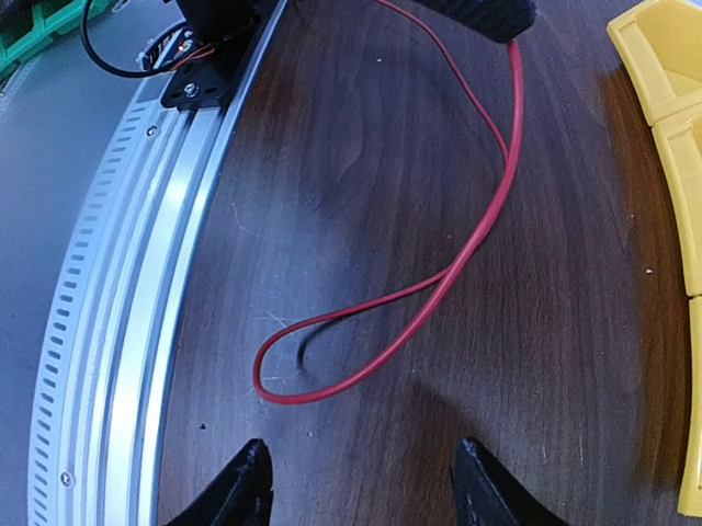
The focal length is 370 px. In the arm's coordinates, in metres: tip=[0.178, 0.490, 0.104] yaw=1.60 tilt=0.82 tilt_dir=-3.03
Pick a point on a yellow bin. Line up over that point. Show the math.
Yellow bin: at (640, 32)
Spot straight below the gripper: (379, 436)
Gap right in the image ~ 0.230 m
Gap up in the image ~ 0.259 m
Image right, in the arm's axes = (cos(yaw), sin(yaw)) = (cos(1.60), sin(1.60)) = (-0.029, 1.000)
Image up, in the arm's axes = (-sin(yaw), cos(yaw)) = (-1.000, -0.029)
Move = gap right * image right + gap up * image up = 0.230 * (-0.029, 1.000) + 0.259 * (-1.000, -0.029) = (-0.266, 0.222) m
Goal = tip + move = (0.178, 0.490) + (-0.266, 0.222) = (-0.088, 0.712) m
Length of the move = sqrt((-0.266)**2 + 0.222**2) = 0.346 m
Lined up to begin with (within 0.02 m)? 0.346 >= 0.02, so no
